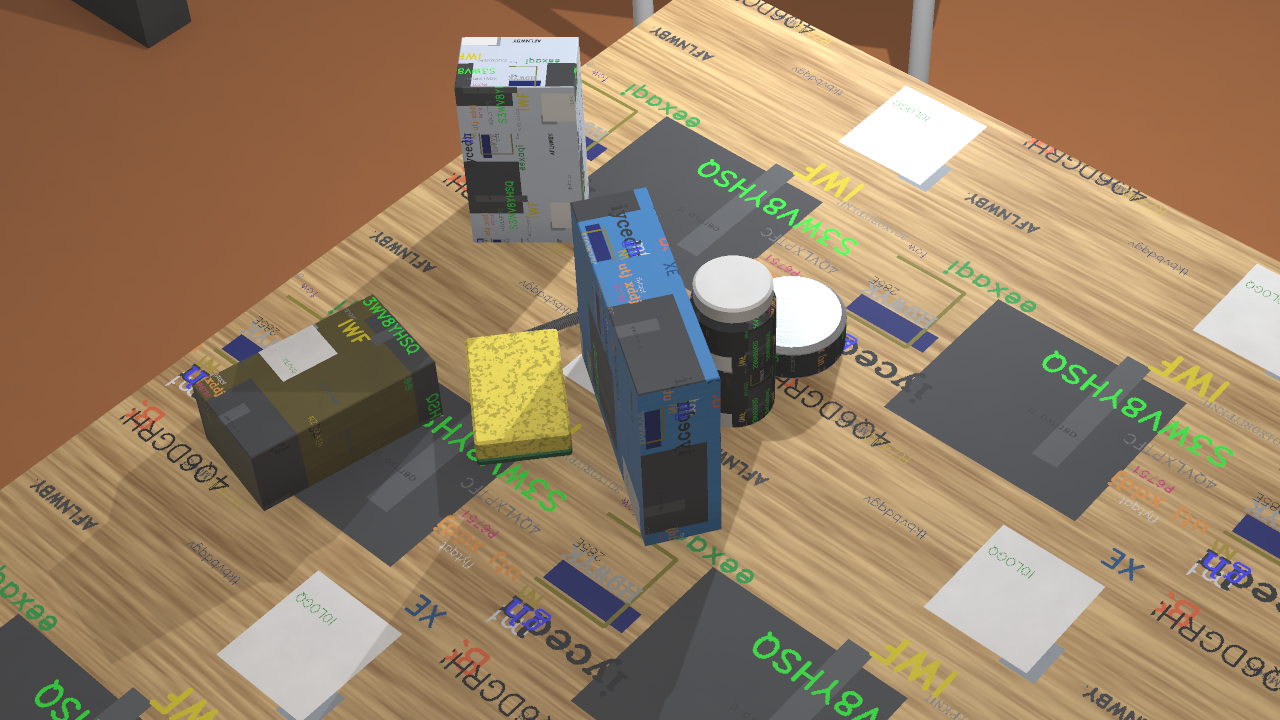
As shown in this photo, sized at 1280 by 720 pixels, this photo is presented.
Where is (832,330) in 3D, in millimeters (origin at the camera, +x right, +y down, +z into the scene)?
(147, -23, 1658)

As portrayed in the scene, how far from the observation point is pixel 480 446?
5.271 feet

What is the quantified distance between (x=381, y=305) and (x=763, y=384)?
299mm

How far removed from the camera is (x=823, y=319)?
1667 millimetres

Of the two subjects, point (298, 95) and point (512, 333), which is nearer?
point (512, 333)

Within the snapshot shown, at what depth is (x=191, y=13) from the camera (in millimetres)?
3189

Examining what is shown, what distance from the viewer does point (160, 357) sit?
8.898 ft

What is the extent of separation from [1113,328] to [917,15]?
121.6cm

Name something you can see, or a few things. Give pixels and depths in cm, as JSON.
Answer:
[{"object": "sponge", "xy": [518, 397], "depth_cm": 163.4}, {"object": "box", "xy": [521, 136], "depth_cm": 170.1}]

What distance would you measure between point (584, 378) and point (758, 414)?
144 mm

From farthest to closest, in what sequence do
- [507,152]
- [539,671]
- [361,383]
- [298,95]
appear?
1. [298,95]
2. [507,152]
3. [361,383]
4. [539,671]

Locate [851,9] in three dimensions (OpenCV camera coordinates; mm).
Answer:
(307, -509, 3144)

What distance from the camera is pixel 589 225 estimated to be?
5.119 ft

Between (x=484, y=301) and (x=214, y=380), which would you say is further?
(x=484, y=301)

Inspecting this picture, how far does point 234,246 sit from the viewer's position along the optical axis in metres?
2.85

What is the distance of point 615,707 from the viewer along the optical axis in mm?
1472

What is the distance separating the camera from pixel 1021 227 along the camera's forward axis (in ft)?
5.84

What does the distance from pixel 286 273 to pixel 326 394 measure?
4.073 feet
